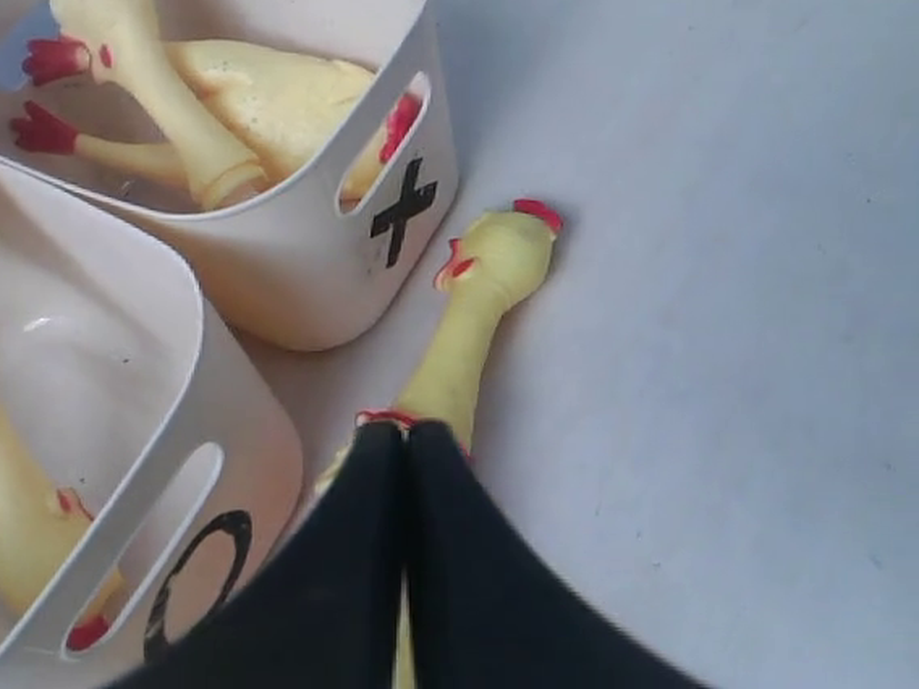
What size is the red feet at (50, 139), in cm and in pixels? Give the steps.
Physical size ≈ 3.6 cm
Edge pixels: (18, 118), (71, 153)
Size in the image = √((71 - 18)² + (153 - 118)²) = 64 px
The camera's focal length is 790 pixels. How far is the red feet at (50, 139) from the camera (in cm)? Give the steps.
Distance = focal length · physical size / size in the image = 790 · 3.6 / 64 = 44.4 cm
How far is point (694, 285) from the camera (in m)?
0.398
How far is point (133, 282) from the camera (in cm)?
36.7
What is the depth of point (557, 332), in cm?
40.2
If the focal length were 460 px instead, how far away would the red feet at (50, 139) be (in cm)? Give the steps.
Distance = focal length · physical size / size in the image = 460 · 3.6 / 64 = 25.9 cm
